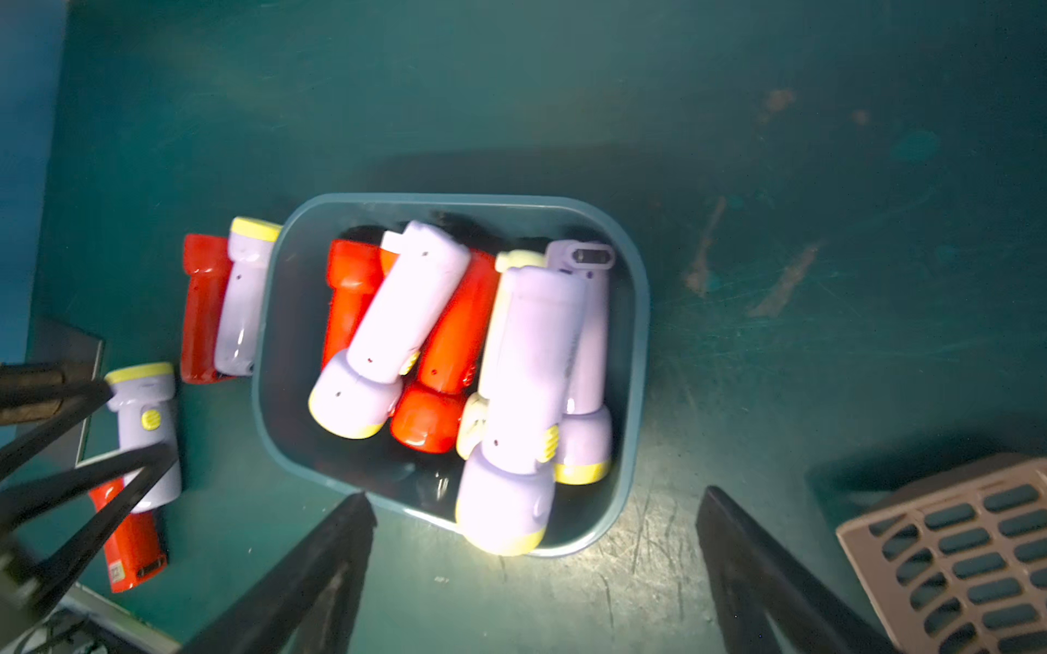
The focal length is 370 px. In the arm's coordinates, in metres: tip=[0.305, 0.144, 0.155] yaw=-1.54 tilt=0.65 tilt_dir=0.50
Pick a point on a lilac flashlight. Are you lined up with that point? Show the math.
Lilac flashlight: at (527, 397)
Going straight down, the gripper lands at: (595, 442)
Error right in the image ≈ -0.025 m
Error up in the image ≈ 0.024 m
Image right, in the arm's axes = (cos(yaw), sin(yaw)) = (cos(-1.54), sin(-1.54)) = (0.031, -1.000)
Image up, in the arm's axes = (-sin(yaw), cos(yaw)) = (1.000, 0.031)
Move = error right × image right + error up × image up = -0.025 × (0.031, -1.000) + 0.024 × (1.000, 0.031) = (0.023, 0.026) m
Goal = tip + move = (0.305, 0.144) + (0.023, 0.026) = (0.328, 0.170) m
Length of the move = √(0.023² + 0.026²) = 0.035 m
Lined up (within 0.02 m)? 0.035 ≥ 0.02, so no
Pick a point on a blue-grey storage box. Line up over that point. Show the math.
Blue-grey storage box: at (453, 199)
Going straight down, the gripper lands at: (595, 442)
Error right in the image ≈ -0.068 m
Error up in the image ≈ 0.119 m
Image right, in the arm's axes = (cos(yaw), sin(yaw)) = (cos(-1.54), sin(-1.54)) = (0.031, -1.000)
Image up, in the arm's axes = (-sin(yaw), cos(yaw)) = (1.000, 0.031)
Move = error right × image right + error up × image up = -0.068 × (0.031, -1.000) + 0.119 × (1.000, 0.031) = (0.117, 0.072) m
Goal = tip + move = (0.305, 0.144) + (0.117, 0.072) = (0.422, 0.216) m
Length of the move = √(0.117² + 0.072²) = 0.137 m
Lined up before moving (within 0.02 m)? 0.137 ≥ 0.02, so no
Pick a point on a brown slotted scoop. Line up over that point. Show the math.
Brown slotted scoop: at (952, 561)
Going straight down, the gripper lands at: (595, 442)
Error right in the image ≈ 0.160 m
Error up in the image ≈ -0.048 m
Image right, in the arm's axes = (cos(yaw), sin(yaw)) = (cos(-1.54), sin(-1.54)) = (0.031, -1.000)
Image up, in the arm's axes = (-sin(yaw), cos(yaw)) = (1.000, 0.031)
Move = error right × image right + error up × image up = 0.160 × (0.031, -1.000) + (-0.048) × (1.000, 0.031) = (-0.043, -0.161) m
Goal = tip + move = (0.305, 0.144) + (-0.043, -0.161) = (0.262, -0.017) m
Length of the move = √((-0.043)² + (-0.161)²) = 0.167 m
Lined up before moving (within 0.02 m)? 0.167 ≥ 0.02, so no
